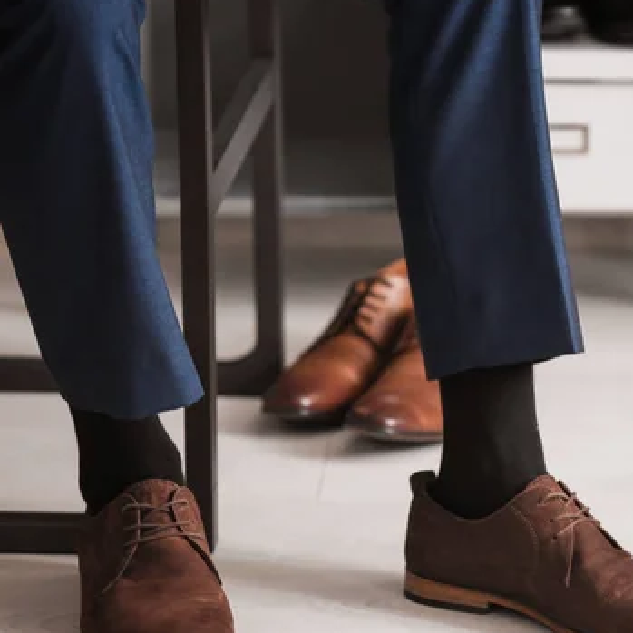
### Does a 0.62 feet opening suffice to grasp the black sock at pixel column 488, row 439 across its width?
yes

### What's the distance to the black sock at pixel column 488, row 439 from the camera position?
As far as I can tell, the black sock at pixel column 488, row 439 is 7.3 feet from the camera.

